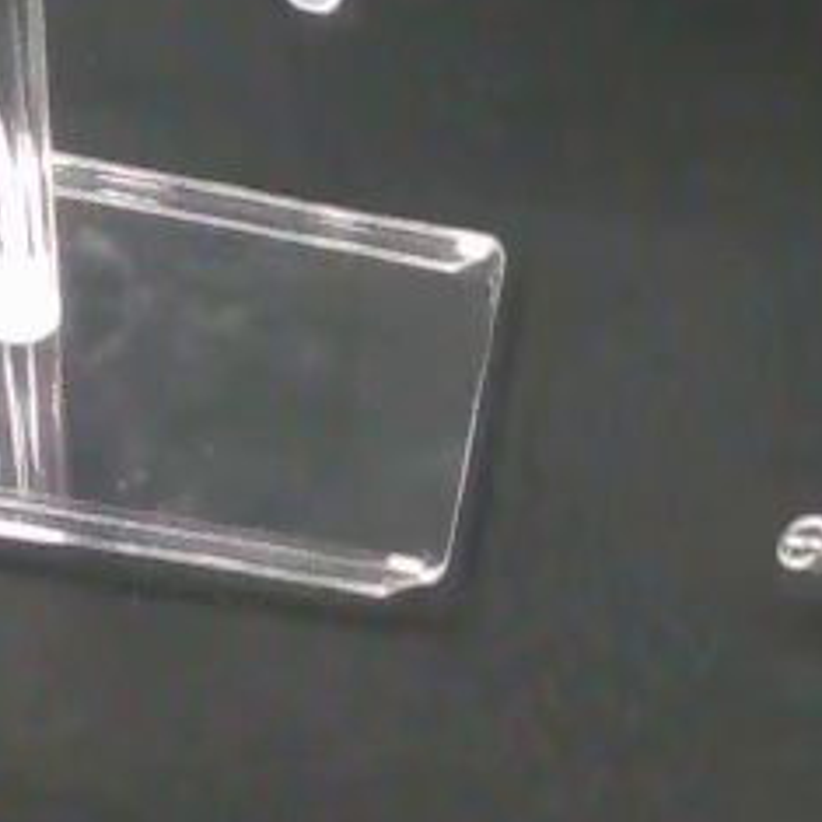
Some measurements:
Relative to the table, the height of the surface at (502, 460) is 0.000m.
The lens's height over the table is 0.394m.
